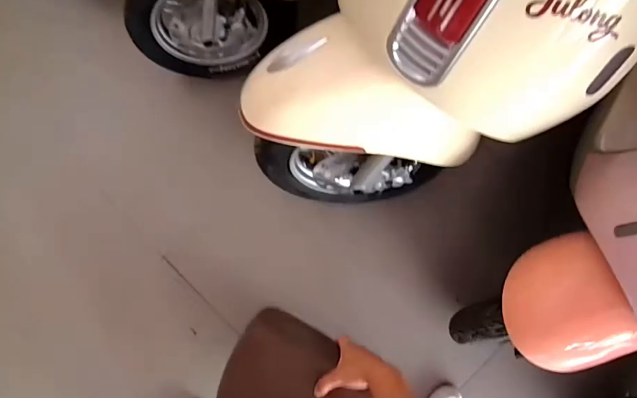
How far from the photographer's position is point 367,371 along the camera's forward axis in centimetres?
60.9

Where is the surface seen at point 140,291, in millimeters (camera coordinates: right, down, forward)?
(-468, 240, 1055)

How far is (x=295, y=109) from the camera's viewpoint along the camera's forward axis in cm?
64.6

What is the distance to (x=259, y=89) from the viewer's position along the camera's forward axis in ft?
2.167

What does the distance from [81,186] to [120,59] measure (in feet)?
1.304

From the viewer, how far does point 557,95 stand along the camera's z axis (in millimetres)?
485

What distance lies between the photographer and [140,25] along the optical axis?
0.883 metres

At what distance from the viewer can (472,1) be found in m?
0.375

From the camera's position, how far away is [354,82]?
0.608m

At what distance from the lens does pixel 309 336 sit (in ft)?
2.355

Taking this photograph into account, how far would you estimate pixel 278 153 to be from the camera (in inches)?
32.57

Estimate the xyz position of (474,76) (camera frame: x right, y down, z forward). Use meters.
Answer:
(0.197, -0.154, 0.500)

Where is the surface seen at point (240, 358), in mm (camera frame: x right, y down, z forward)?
(-136, 285, 731)

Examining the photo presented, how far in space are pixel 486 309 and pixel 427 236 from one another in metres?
0.295
